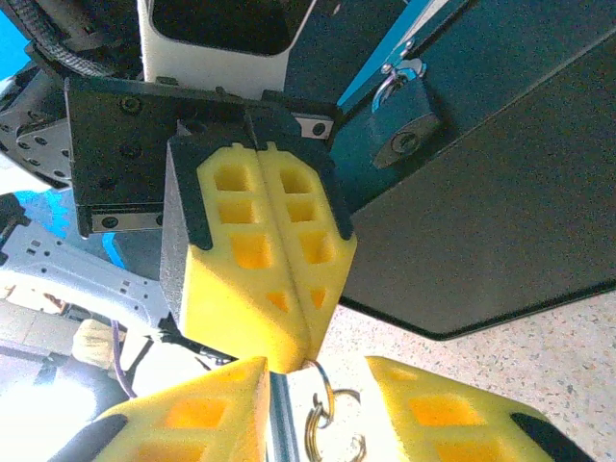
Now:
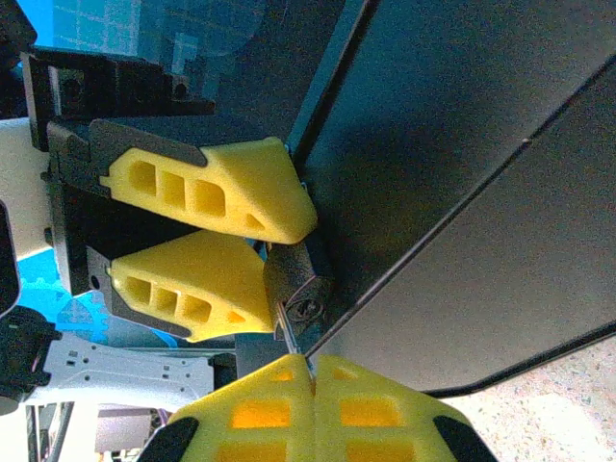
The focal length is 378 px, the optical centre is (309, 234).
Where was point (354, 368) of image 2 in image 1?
on the gripper
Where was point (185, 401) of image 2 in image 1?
[143, 313]
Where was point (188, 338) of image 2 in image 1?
moved
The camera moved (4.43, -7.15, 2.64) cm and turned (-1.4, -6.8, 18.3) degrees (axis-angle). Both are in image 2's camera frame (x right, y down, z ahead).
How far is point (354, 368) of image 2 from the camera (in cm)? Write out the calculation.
Same point in image 1: it moves with the camera, so can't triangulate
Depth ≈ 8.2 cm
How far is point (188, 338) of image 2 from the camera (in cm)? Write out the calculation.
Same point in image 1: it moved, so can't triangulate
Depth ≈ 14.0 cm
